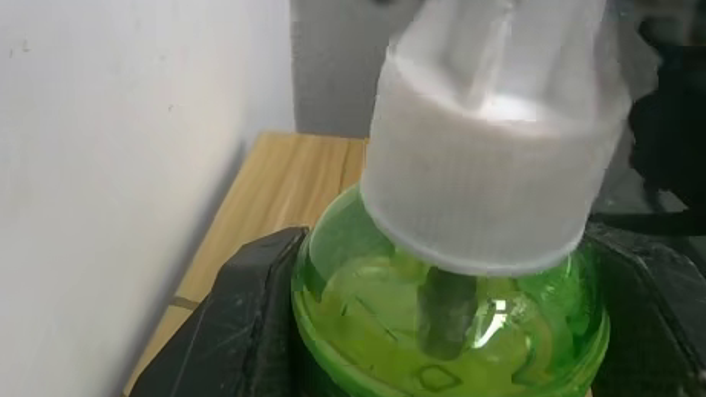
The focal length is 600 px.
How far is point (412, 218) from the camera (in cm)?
6.4
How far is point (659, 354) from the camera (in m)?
0.065
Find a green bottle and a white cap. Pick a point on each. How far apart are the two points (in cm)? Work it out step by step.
Green bottle: pixel (455, 330), depth ≈ 6.8 cm
White cap: pixel (503, 101), depth ≈ 5.7 cm
Difference across the image ≈ 2.5 cm
Depth difference = 6.8 - 5.7 = 1.1 cm
Distance = sqrt(difference across the image^2 + depth difference^2) = sqrt(2.5^2 + 1.1^2) = 2.7 cm
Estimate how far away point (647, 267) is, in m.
0.072
